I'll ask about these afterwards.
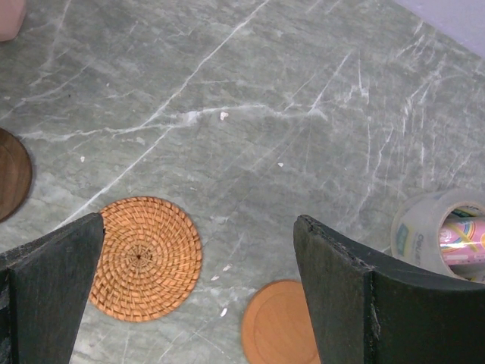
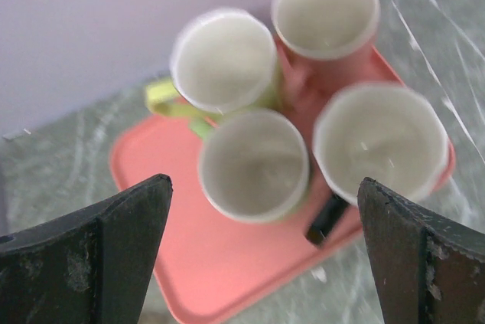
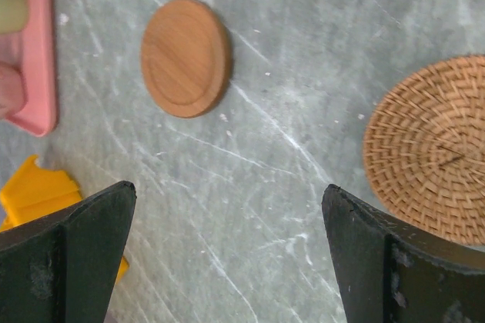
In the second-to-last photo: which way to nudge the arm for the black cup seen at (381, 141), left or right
right
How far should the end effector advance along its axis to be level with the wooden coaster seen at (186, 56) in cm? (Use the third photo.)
13.3 cm
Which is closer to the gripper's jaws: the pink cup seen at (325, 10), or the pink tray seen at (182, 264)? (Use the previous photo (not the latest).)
the pink cup
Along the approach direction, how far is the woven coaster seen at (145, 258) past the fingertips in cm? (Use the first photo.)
5.1 cm
